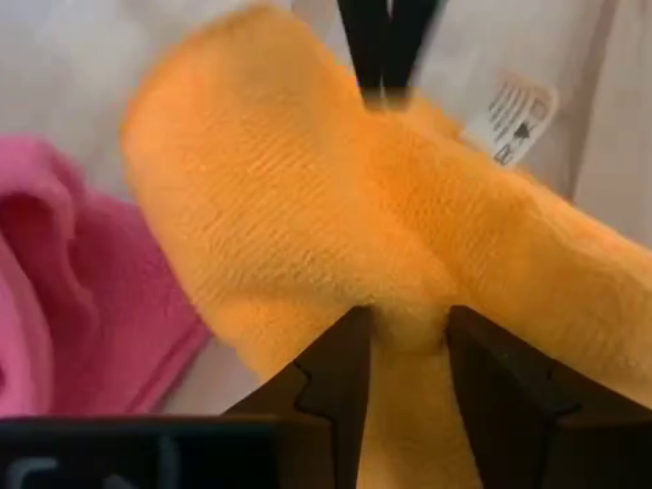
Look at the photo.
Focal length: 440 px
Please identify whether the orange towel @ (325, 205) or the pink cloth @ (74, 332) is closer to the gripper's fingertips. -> the orange towel
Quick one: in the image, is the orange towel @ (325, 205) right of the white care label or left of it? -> left
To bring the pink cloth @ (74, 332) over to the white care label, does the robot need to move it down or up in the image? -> up
